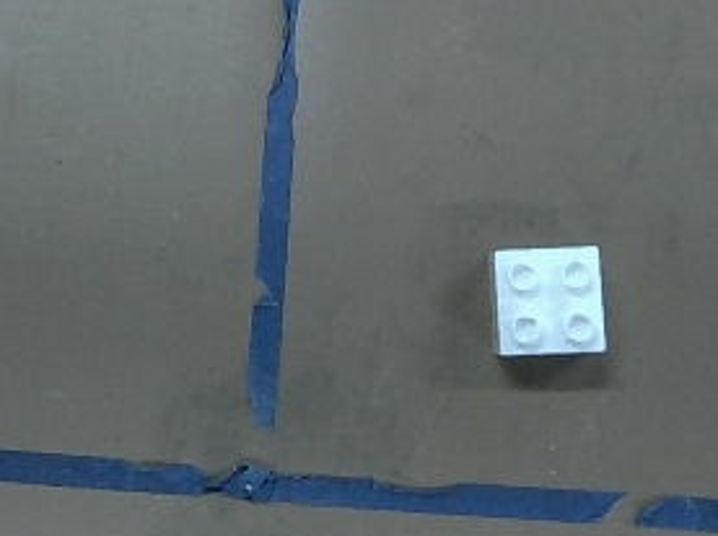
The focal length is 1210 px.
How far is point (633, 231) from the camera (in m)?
0.384
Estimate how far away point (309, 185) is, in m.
0.392
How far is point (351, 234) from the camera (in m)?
0.389
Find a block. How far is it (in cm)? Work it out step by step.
Location: (550, 296)
Endpoints: (493, 304), (602, 298)
Size in pixels = √((602 - 493)² + (304 - 298)²) = 109 px
Physical size ≈ 3.3 cm
Depth = focal length · physical size / size in pixels = 1210 · 3.3 / 109 = 36.6 cm
